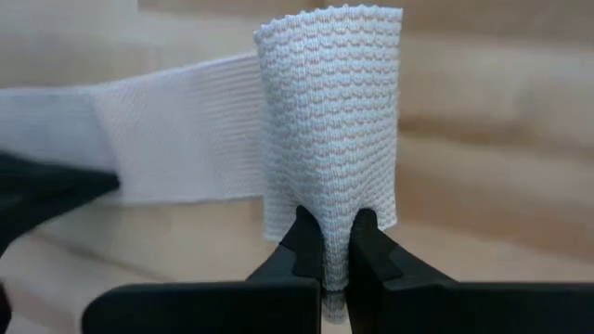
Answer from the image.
I'm trying to tell which is farther from the camera, point [419, 227] or point [344, 295]. Point [419, 227]
Depth reading at point [141, 222], in cm? A rough figure will do. 20 cm
Estimate the camera's range to point [548, 207]. Answer in cm. A rough figure will do. 13 cm
What's the distance to point [129, 152] from the camera position, in cm? A rough figure will do. 19 cm
depth from camera for point [159, 290]
Answer in cm. A rough figure will do. 3 cm
